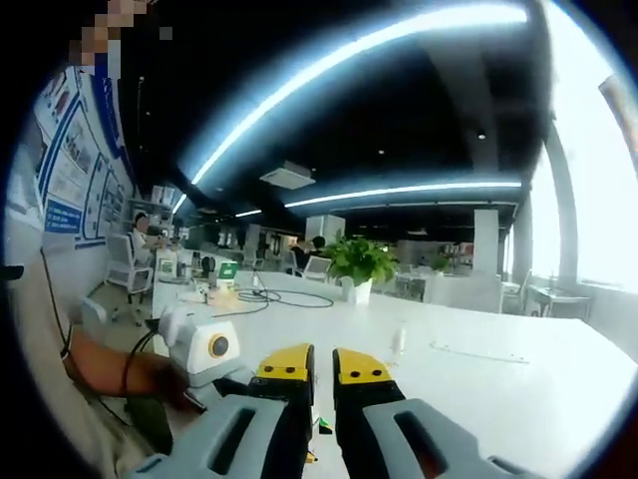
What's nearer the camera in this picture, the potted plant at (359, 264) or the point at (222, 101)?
The potted plant at (359, 264)
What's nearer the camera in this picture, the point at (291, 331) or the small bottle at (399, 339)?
The small bottle at (399, 339)
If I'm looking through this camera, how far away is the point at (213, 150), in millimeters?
3237 millimeters
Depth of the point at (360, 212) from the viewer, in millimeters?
5495 millimeters
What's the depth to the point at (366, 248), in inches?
36.3 inches
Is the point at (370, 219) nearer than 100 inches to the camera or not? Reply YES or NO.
NO
